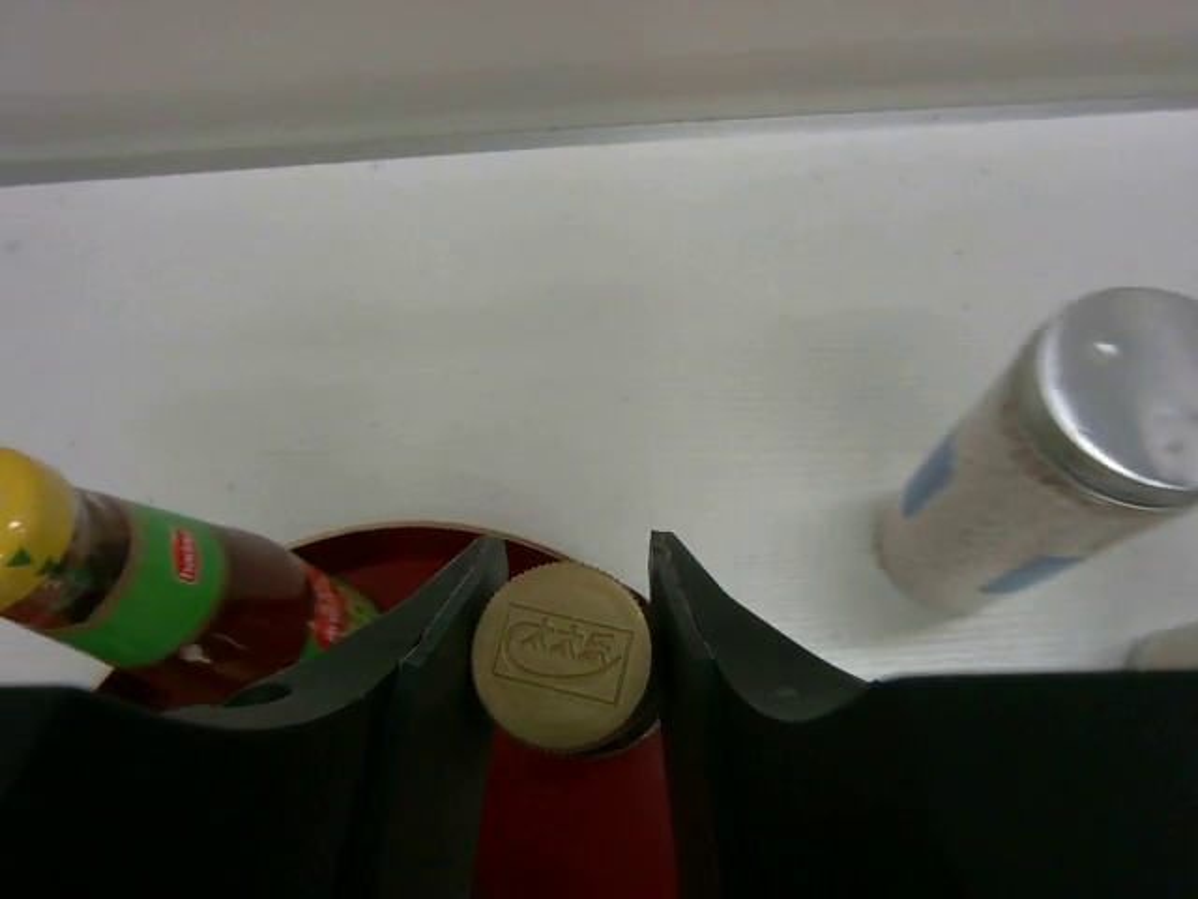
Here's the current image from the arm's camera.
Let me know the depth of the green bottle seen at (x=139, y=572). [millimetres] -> 168 millimetres
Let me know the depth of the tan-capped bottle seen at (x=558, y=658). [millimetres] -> 99 millimetres
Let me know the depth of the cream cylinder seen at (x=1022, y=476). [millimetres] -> 202 millimetres
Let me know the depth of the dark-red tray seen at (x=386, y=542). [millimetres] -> 315 millimetres
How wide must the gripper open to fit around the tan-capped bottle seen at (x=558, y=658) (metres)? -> 0.024 metres
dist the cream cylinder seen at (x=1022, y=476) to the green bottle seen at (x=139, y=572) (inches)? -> 8.9 inches
